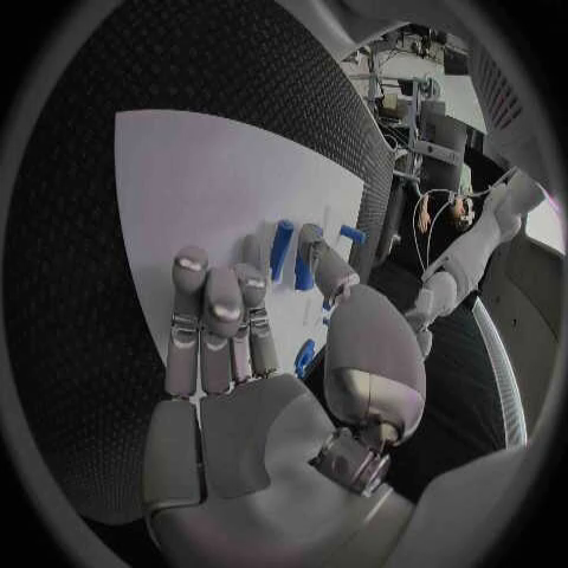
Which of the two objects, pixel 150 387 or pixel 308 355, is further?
pixel 308 355

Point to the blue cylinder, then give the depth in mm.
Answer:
[282, 249], 156 mm

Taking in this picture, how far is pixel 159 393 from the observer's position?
0.378ft

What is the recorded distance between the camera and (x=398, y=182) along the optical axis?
101.6 cm

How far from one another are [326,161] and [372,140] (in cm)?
22.6

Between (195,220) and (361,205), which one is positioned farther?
(361,205)

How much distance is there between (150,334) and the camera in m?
0.10

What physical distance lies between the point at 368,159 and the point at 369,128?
58 millimetres

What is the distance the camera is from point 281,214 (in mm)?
158

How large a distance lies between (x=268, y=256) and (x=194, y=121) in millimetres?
118

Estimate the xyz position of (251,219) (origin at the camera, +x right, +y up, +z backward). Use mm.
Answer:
(-27, 44, -134)

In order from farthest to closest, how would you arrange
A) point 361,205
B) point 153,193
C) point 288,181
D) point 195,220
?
point 361,205
point 288,181
point 195,220
point 153,193

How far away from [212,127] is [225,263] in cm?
8.6

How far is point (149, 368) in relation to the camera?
0.10 metres

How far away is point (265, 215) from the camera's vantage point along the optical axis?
144 mm

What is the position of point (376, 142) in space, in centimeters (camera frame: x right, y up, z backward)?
(24.1, 28.2, -30.0)

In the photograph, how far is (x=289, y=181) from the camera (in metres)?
0.15

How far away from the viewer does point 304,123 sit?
138 mm
